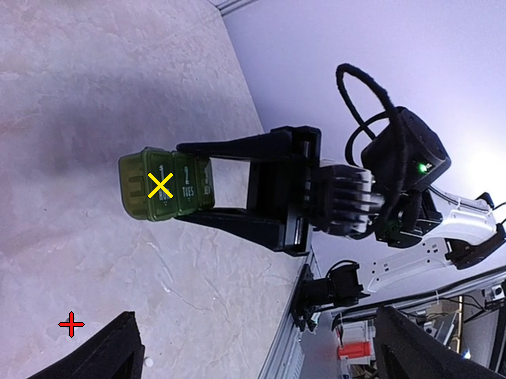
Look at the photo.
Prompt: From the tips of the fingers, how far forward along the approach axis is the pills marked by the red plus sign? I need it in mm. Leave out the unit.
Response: 30

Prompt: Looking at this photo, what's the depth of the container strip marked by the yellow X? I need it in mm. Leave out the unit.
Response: 151

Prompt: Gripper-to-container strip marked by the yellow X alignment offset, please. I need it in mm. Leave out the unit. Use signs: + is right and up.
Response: -53, 23

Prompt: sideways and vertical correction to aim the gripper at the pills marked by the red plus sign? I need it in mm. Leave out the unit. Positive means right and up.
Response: -126, -60

